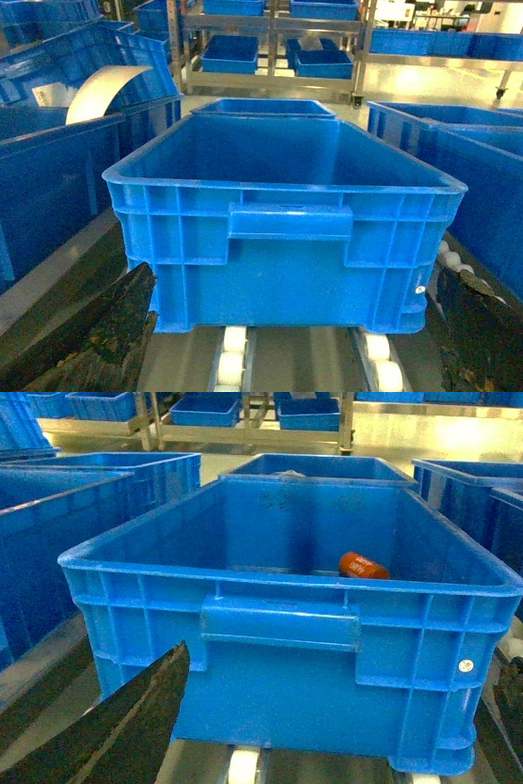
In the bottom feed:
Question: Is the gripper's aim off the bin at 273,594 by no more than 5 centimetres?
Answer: no

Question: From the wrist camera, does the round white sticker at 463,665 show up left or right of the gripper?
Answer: right

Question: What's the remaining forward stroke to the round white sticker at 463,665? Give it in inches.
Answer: approx. 5 inches

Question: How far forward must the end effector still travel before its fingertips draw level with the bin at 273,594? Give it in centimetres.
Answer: approx. 13 centimetres

